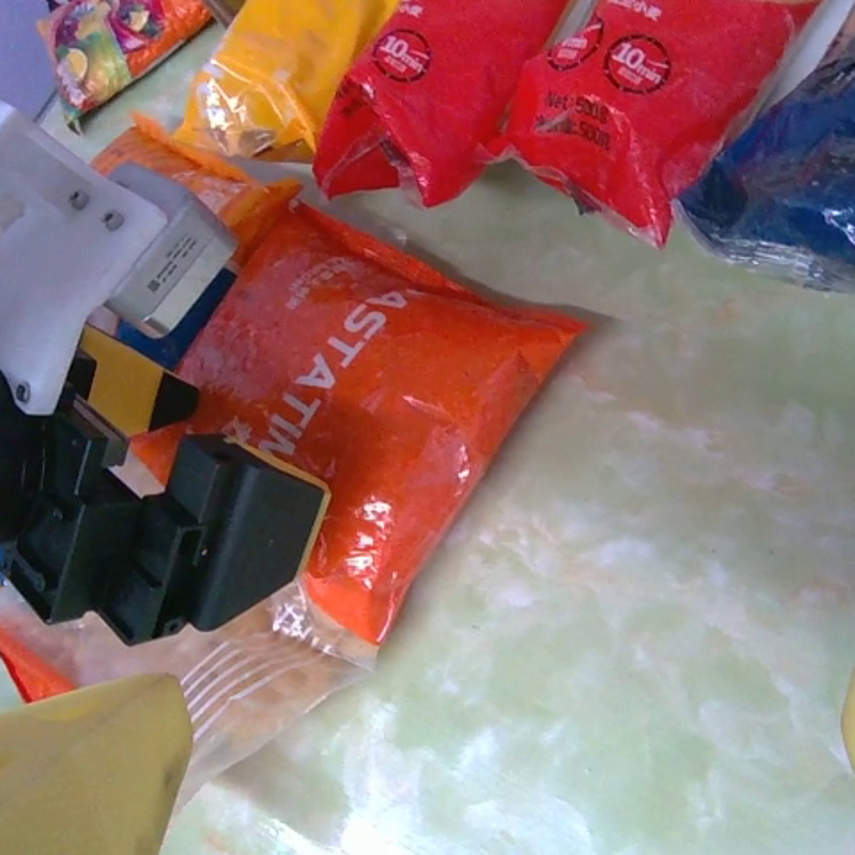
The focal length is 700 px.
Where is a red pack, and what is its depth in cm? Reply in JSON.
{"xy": [420, 106], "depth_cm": 25.0}
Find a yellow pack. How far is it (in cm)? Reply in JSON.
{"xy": [261, 97], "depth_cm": 28.2}
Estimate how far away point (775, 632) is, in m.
0.245
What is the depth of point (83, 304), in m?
0.195
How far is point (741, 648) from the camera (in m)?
0.247
